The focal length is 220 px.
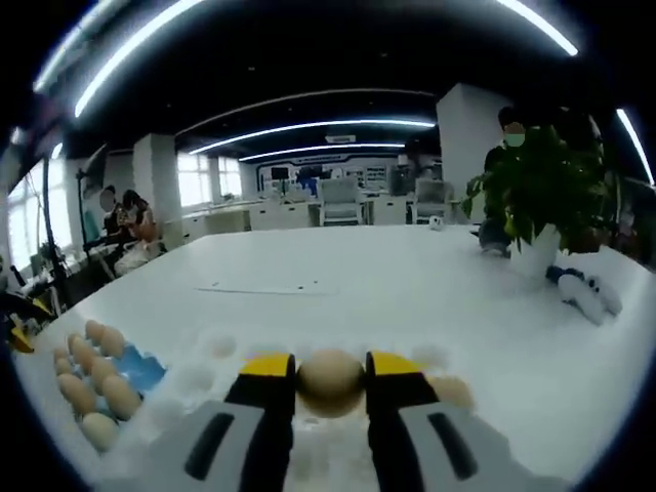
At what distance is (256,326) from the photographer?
283mm

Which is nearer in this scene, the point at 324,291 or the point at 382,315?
the point at 382,315

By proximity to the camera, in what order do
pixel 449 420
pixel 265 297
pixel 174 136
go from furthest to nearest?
pixel 174 136 → pixel 265 297 → pixel 449 420

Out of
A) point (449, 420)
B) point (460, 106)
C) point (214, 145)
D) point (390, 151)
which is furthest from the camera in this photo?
point (390, 151)

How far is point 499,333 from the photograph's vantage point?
20.7 cm

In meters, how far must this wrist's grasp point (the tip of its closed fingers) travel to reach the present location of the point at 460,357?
0.124

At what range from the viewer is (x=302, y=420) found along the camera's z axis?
118 mm

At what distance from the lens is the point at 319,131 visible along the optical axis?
510.5cm

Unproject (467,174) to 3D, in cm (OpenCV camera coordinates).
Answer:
(187.2, -107.1, 236.7)

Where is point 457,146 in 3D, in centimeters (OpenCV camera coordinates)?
(188.2, -159.0, 250.1)

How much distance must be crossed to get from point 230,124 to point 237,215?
7.631 feet

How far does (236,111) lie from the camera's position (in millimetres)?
3137

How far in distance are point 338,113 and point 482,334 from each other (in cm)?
490.0

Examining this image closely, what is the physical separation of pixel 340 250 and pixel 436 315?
364 millimetres

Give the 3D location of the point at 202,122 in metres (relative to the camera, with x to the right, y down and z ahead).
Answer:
(-2.537, -2.587, 3.117)

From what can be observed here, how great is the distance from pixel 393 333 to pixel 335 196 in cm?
228.9

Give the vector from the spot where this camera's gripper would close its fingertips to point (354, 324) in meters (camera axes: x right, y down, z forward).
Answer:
(0.020, 0.041, 0.153)

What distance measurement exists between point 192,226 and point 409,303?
11.129ft

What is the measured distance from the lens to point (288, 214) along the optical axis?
2.559 metres

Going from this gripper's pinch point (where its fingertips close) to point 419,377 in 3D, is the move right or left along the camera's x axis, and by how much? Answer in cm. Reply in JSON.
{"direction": "right", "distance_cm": 2.5}

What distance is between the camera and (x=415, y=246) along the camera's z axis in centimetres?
59.9

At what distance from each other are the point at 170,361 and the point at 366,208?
2.570 meters

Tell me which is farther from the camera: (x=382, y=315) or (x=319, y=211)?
(x=319, y=211)

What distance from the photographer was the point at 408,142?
17.111 ft

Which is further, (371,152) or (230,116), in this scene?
(371,152)

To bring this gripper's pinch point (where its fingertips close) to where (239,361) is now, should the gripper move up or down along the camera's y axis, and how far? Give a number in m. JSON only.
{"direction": "down", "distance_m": 0.051}

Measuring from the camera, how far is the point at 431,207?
235.6 centimetres
